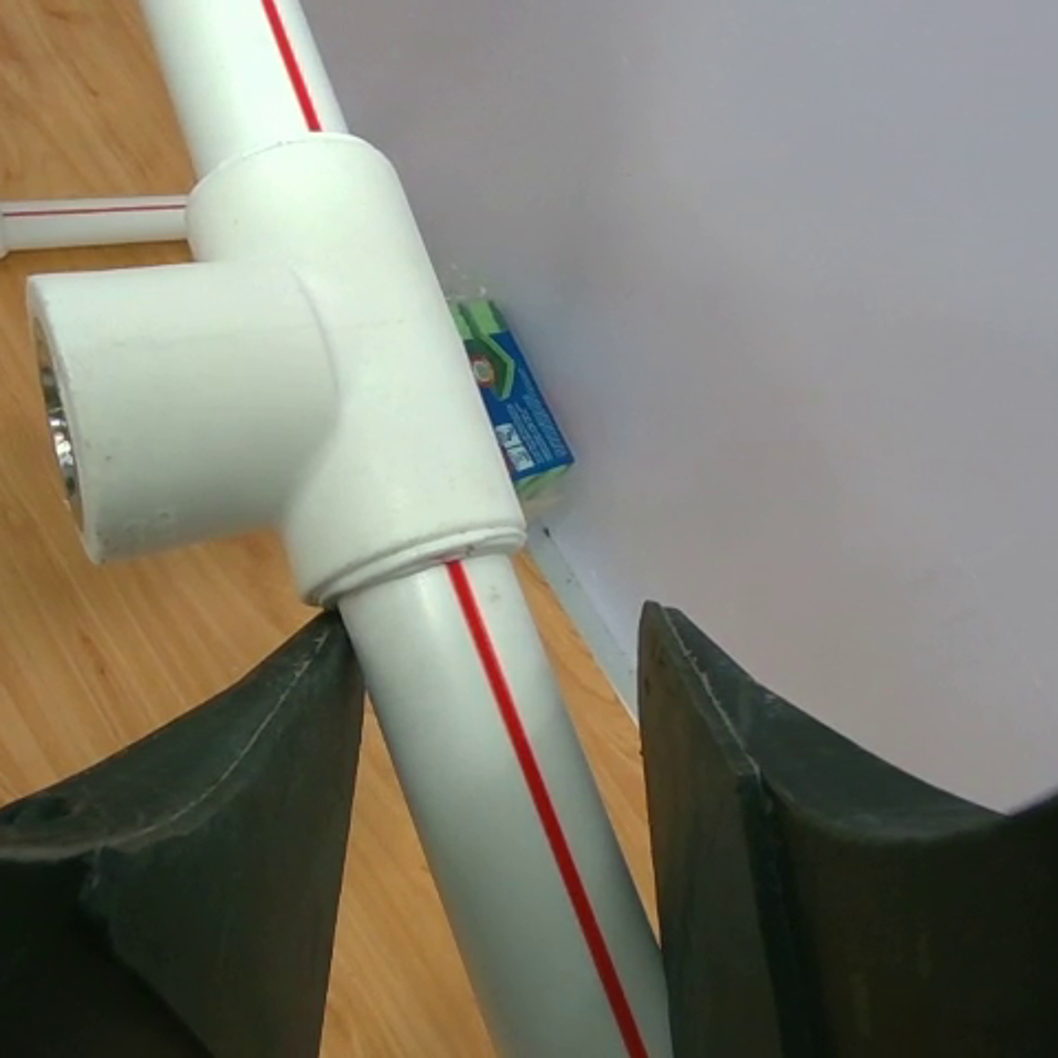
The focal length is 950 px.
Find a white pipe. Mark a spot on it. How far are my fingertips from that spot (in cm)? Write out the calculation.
Where the fingertips would meet: at (459, 638), depth ≈ 14.9 cm
White pipe: at (567, 1001), depth ≈ 11.4 cm
Forward = object depth - fingertip depth = 11.4 - 14.9 = -3.5 cm
Right of the fingertips ≈ 1.4 cm
Down from the fingertips ≈ 4.0 cm
Straight-line distance = √(forward² + right² + down²) = √((-3.5)² + 1.4² + 4.0²) = 5.5 cm
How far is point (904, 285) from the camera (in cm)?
41.3
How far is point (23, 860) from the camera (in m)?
0.04
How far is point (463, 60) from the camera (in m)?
0.54
